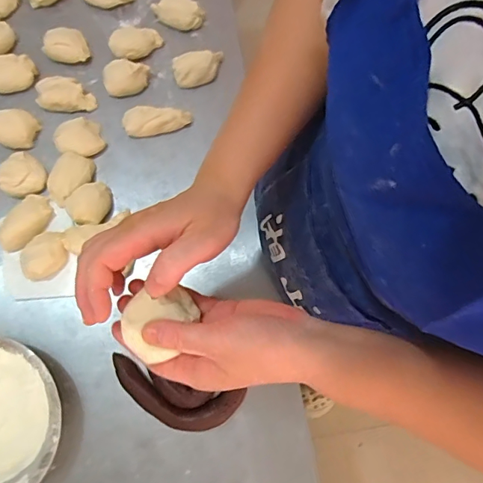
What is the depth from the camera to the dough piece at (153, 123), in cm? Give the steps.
Opposite edges: (121, 121), (192, 121)
True size across the line of sight ~ 9.5 cm
Size in pixels = 192 - 121 = 71 px
Focal length ~ 460 px
Depth = focal length * true size / size in pixels = 460 * 9.5 / 71 = 61.5 cm
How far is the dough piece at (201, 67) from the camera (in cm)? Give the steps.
Opposite edges: (172, 60), (222, 60)
True size across the line of sight ~ 7.1 cm
Size in pixels = 222 - 172 = 50 px
Depth = focal length * true size / size in pixels = 460 * 7.1 / 50 = 65.3 cm
